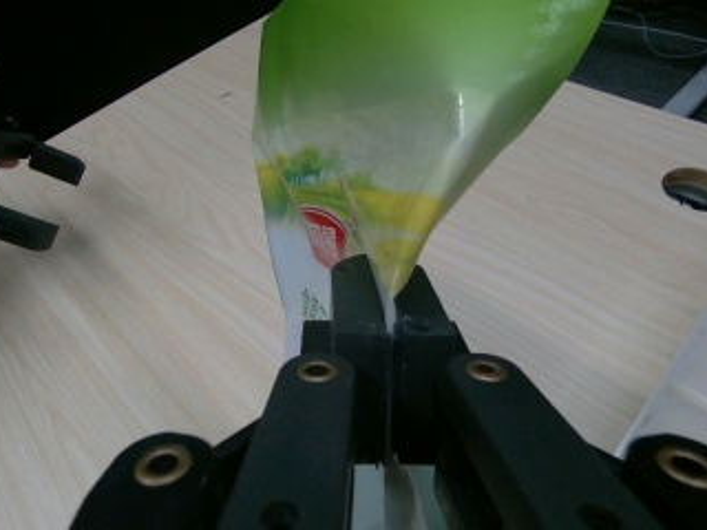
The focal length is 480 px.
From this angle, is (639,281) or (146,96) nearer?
(639,281)

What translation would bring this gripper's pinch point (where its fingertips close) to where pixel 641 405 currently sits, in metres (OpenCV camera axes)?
(0.165, 0.076, 0.175)

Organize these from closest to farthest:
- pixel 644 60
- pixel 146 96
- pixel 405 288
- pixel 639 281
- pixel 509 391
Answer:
pixel 509 391 < pixel 405 288 < pixel 639 281 < pixel 146 96 < pixel 644 60

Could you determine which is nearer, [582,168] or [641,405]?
[641,405]

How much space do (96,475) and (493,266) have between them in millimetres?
300

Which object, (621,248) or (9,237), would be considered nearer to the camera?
(9,237)

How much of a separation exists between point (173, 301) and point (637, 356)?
32.2 centimetres

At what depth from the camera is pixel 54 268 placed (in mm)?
395

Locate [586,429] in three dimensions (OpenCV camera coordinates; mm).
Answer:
(134, 95, 282)

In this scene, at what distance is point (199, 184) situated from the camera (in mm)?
444

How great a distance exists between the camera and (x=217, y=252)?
38.9 cm

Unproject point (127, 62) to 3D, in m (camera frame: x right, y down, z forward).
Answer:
(-0.429, -0.383, 0.884)

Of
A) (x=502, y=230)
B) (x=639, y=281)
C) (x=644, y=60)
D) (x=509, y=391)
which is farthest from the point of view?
(x=644, y=60)

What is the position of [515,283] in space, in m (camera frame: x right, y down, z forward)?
(0.115, 0.013, 0.348)

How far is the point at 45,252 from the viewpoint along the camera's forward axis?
40.7 cm

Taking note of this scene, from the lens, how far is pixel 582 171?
1.348 feet

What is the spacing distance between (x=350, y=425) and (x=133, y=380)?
1.014 ft

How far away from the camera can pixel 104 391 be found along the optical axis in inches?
12.60

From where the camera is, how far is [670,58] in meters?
1.524

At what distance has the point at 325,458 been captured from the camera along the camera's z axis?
5.5 centimetres

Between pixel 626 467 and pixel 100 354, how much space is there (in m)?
0.356

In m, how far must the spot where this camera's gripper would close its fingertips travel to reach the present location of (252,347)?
0.237

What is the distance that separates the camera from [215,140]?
48.5 centimetres

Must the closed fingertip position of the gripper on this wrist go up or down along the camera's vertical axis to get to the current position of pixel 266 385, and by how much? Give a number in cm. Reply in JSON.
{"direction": "down", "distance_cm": 7.3}

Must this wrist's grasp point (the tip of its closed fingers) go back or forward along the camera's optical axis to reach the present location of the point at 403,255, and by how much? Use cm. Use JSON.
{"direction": "back", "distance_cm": 1.7}

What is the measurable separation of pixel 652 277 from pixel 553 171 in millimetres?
120

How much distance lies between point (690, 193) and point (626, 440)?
0.778 ft
